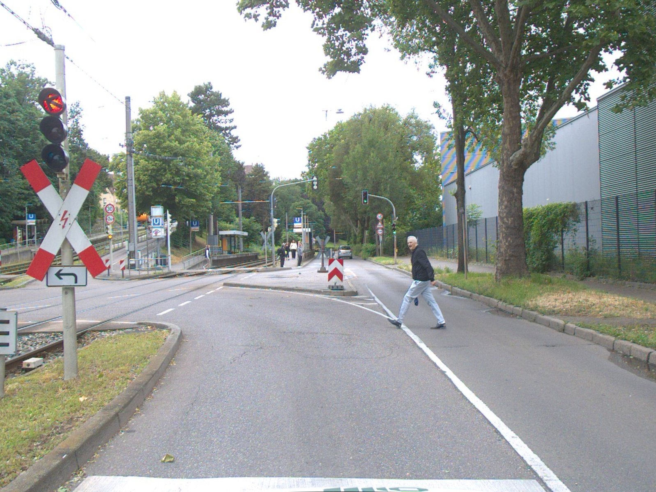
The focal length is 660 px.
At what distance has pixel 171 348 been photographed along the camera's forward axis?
29.7 feet

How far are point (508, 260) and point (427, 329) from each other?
754 centimetres

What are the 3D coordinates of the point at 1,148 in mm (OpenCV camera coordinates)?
(-34571, -9867, 70783)

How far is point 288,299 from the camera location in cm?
1909

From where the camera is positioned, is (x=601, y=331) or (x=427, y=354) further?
(x=601, y=331)

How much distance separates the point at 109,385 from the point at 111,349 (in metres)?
2.53

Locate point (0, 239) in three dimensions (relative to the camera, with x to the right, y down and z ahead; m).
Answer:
(-34.76, -0.66, 71.01)

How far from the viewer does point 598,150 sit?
30179 millimetres

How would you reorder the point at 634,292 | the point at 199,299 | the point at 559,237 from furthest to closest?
the point at 559,237 > the point at 199,299 > the point at 634,292

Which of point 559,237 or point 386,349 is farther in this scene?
point 559,237

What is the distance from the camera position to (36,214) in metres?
78.3

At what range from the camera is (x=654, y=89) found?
14995mm

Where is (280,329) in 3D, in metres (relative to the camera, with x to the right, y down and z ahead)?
(-0.87, 1.47, 12.21)

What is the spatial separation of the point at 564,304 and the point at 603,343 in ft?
12.4

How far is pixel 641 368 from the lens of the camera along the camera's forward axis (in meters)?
8.63

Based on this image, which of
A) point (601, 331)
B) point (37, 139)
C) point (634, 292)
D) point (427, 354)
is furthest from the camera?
point (37, 139)

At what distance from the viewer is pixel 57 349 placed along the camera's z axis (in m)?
11.0

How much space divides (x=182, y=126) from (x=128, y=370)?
179 ft

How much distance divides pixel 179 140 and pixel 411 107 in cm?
2943

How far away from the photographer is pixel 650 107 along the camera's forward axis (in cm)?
1497

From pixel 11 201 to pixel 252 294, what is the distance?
189 feet

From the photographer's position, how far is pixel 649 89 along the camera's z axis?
15168 millimetres
